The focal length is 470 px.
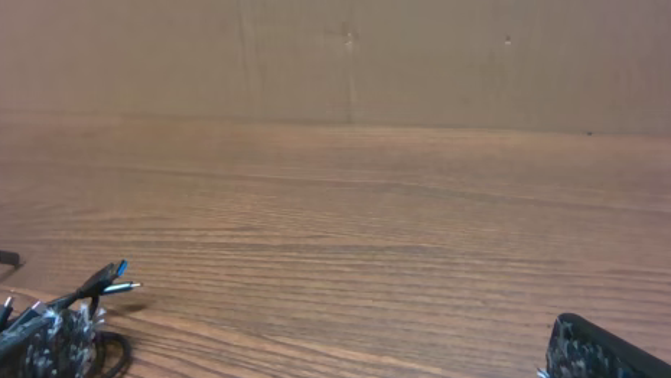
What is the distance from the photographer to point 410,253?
399 millimetres

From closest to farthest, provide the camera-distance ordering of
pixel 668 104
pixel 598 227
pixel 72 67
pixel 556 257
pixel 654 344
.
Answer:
pixel 654 344 < pixel 556 257 < pixel 598 227 < pixel 668 104 < pixel 72 67

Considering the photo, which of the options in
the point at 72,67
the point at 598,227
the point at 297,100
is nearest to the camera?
the point at 598,227

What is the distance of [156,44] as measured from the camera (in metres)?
0.67

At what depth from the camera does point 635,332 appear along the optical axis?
314mm

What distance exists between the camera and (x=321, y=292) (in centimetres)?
36.6

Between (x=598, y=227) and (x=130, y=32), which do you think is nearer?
(x=598, y=227)

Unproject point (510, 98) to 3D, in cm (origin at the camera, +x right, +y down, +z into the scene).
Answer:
(21.5, -11.2, 57.8)

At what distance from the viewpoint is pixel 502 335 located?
0.32 metres

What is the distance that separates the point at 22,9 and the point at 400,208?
2.227 ft

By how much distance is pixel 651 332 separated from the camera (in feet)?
1.03

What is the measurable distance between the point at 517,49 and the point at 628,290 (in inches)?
12.28

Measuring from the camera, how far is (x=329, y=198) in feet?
1.59

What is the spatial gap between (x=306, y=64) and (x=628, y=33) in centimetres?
37.8

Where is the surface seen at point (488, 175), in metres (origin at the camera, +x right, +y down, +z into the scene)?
(0.161, -0.015, 0.500)

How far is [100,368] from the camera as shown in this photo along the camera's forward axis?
1.030 ft

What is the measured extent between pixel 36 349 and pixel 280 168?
47.6 cm

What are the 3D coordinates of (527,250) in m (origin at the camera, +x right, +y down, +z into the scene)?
(0.158, 0.050, 0.393)

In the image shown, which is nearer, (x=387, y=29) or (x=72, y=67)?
(x=387, y=29)

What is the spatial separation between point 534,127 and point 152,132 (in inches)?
20.62

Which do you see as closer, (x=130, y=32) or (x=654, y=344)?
(x=654, y=344)

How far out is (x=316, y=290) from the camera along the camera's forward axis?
1.206 ft

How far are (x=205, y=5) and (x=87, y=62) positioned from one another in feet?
0.80
